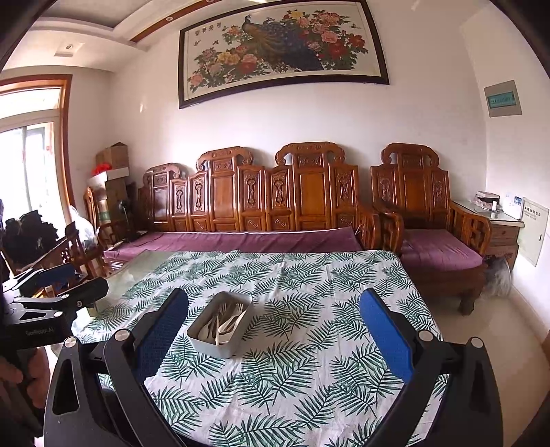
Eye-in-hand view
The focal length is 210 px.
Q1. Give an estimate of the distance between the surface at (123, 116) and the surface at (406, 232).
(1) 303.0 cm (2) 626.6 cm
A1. 1

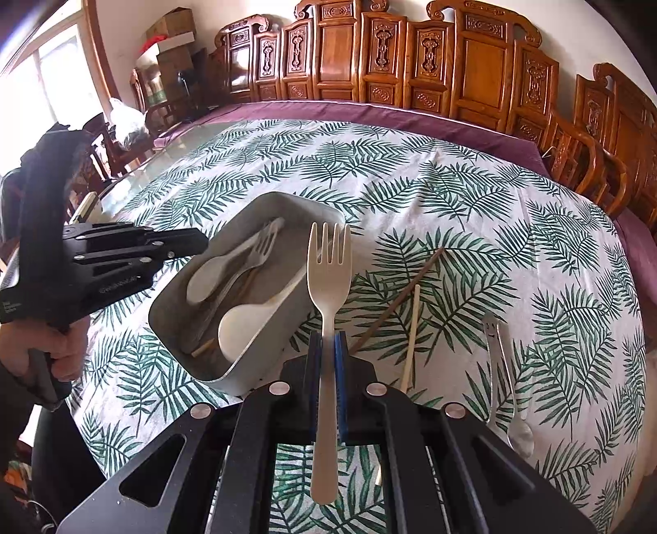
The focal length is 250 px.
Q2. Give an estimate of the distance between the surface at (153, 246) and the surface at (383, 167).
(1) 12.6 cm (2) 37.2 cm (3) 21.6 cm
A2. 2

